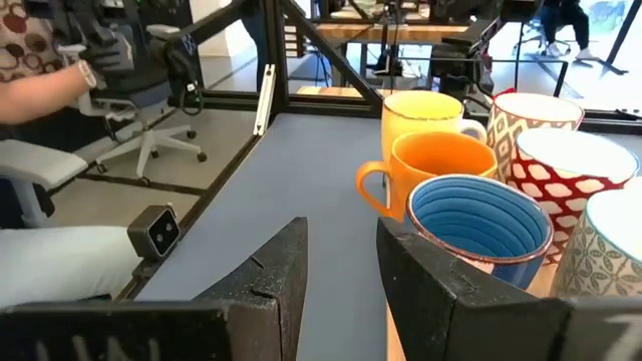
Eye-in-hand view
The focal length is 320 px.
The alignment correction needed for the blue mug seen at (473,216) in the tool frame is 0.103 m right and 0.052 m down.
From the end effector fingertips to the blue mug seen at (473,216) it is 0.166 m.
